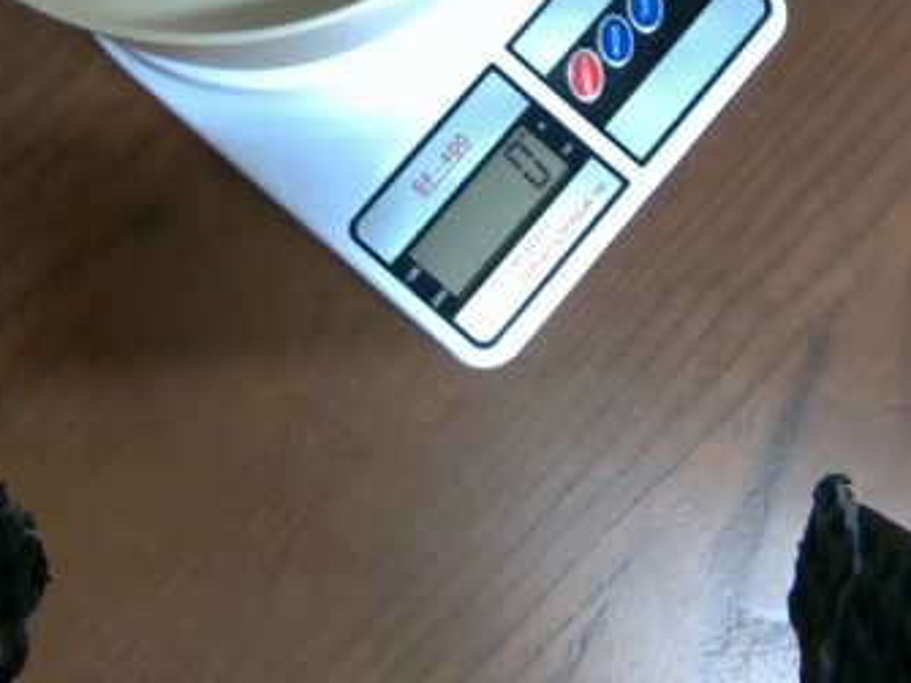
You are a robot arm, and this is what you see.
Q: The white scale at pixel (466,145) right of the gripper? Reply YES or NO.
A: YES.
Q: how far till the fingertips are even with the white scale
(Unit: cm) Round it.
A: 18 centimetres.
